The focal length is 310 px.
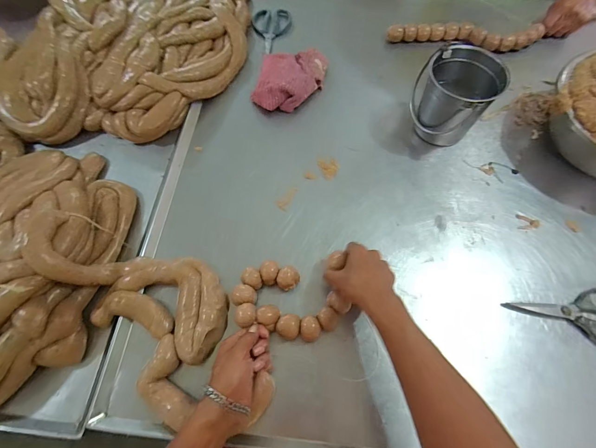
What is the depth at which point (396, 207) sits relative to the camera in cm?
56.9

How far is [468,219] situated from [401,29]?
1.589 feet

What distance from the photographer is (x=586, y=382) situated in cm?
44.2

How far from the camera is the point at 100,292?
1.693 feet

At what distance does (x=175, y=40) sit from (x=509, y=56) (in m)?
0.767

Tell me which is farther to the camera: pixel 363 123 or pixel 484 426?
pixel 363 123

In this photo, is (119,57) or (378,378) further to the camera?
(119,57)

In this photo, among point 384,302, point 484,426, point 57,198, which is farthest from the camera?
point 57,198

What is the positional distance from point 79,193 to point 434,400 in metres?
0.613

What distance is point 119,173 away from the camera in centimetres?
62.3

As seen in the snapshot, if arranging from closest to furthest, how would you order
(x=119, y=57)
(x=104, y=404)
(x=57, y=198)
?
1. (x=104, y=404)
2. (x=57, y=198)
3. (x=119, y=57)

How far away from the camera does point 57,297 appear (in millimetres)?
474

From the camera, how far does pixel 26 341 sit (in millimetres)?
439

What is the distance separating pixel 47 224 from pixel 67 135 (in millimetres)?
281

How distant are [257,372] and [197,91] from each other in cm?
56.0

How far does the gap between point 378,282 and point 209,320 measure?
0.845ft

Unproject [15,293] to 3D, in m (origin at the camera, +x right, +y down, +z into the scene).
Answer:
(-0.402, 0.099, 0.433)

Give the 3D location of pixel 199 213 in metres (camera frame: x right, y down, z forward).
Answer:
(-0.183, -0.019, 0.567)

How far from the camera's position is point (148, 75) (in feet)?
2.019

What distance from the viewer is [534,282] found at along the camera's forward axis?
49.8cm

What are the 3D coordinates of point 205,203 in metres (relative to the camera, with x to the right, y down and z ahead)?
(-0.175, -0.038, 0.576)

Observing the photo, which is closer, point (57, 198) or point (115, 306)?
point (115, 306)

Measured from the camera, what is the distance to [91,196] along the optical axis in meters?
0.545
